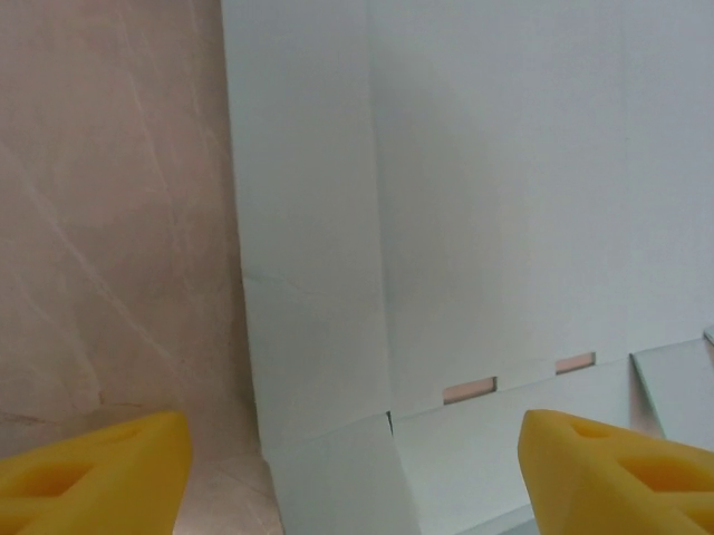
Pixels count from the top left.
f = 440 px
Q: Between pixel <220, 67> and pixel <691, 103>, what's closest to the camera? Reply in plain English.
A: Between pixel <220, 67> and pixel <691, 103>, the one closer to the camera is pixel <220, 67>.
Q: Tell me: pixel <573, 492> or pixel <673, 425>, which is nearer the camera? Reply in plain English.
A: The nearer to the camera, of pixel <573, 492> and pixel <673, 425>, is pixel <573, 492>.
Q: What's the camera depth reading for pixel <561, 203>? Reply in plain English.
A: The distance between the lens and pixel <561, 203> is 14.3 centimeters.
